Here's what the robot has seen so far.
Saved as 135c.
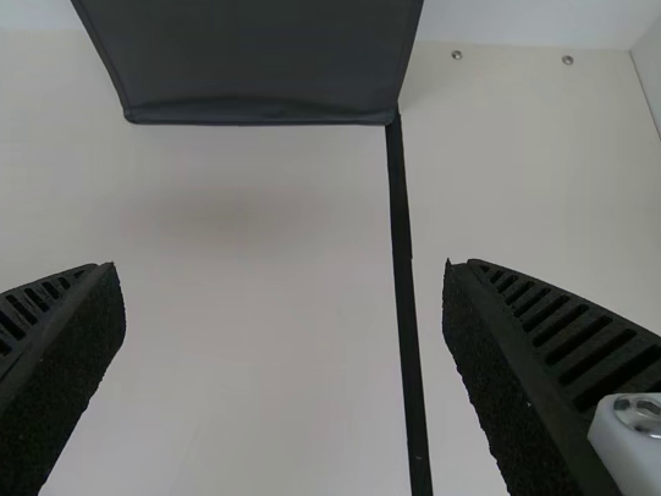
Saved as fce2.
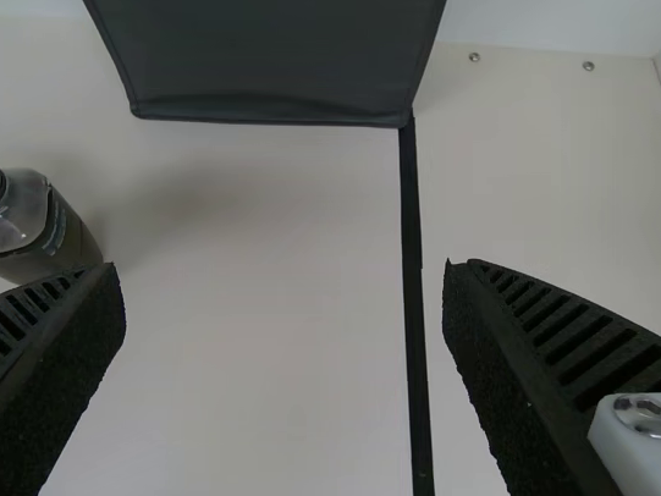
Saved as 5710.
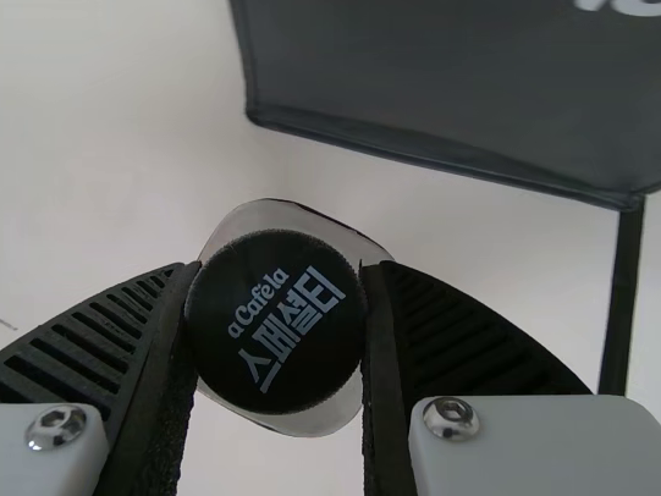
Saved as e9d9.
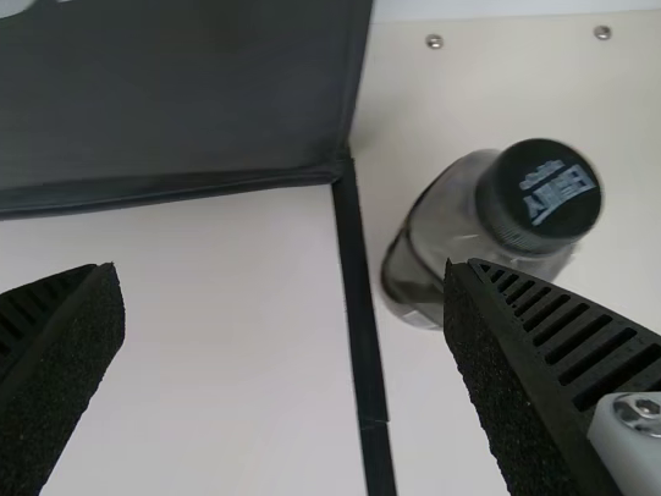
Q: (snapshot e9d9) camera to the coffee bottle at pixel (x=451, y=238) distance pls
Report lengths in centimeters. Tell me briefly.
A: 19.3 cm from the camera.
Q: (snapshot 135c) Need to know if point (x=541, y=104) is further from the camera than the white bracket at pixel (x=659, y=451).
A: yep
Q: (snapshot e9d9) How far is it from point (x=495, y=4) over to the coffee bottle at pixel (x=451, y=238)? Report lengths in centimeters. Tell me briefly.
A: Roughly 27.1 cm.
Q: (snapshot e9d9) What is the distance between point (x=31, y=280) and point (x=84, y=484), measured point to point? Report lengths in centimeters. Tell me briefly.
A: ~13.1 cm
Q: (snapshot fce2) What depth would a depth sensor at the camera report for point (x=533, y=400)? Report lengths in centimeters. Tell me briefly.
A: Roughly 7.3 cm.
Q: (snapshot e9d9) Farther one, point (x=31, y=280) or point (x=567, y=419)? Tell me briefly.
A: That would be point (x=31, y=280).
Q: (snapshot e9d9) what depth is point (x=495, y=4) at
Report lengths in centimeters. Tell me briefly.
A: 37.3 cm or so.
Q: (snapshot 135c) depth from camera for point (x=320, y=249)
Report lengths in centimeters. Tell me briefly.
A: It's roughly 47.0 cm from the lens.
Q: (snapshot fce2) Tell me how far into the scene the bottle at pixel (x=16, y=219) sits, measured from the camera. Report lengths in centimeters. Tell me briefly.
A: Around 31.0 cm.
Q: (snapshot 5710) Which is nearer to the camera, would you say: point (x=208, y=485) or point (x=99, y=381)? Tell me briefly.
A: Closer: point (x=99, y=381)
